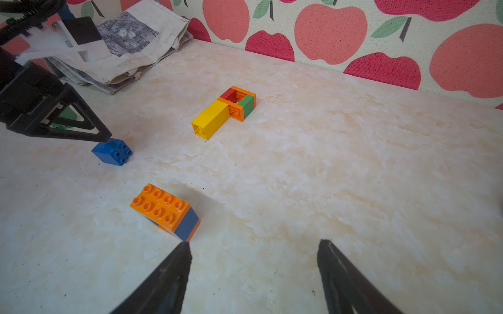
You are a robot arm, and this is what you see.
Sliding the green brick at pixel [65, 117] toward the orange-and-blue block at pixel [163, 207]? Push it left or right, as the camera sees it?
right
When the orange-and-blue block at pixel [163, 207] is pulled away from the green brick at pixel [65, 117], which side of the orange-and-blue block at pixel [163, 207] goes last, left or right?
left
After rotating the image 180 degrees, would the green brick at pixel [65, 117] be shown higher than the orange-and-blue block at pixel [163, 207]?
no
